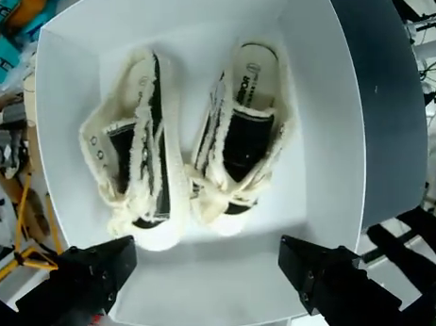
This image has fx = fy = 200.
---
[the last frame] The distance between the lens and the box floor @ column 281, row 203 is 28.9 cm.
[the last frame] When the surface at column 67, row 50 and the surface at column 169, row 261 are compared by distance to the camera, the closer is the surface at column 67, row 50.
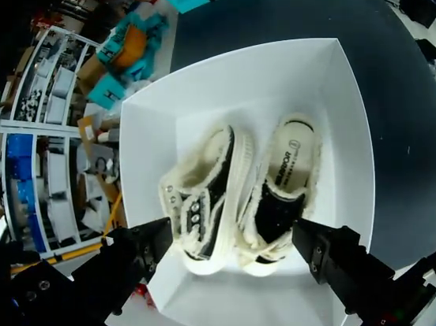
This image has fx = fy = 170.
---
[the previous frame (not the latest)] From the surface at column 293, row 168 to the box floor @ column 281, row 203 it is 5.7 cm.
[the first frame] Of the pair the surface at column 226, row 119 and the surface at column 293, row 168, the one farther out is the surface at column 293, row 168.
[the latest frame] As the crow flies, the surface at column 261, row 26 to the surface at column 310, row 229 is 39.1 cm.
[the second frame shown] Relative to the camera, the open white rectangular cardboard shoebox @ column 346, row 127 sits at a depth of 14.7 cm.
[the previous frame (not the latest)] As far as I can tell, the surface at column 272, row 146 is 18.4 cm from the camera.
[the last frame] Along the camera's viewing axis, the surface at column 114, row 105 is 137.9 cm out.
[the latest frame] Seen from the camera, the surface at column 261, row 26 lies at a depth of 26.6 cm.
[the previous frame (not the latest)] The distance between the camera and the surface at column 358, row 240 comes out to 14.9 cm.
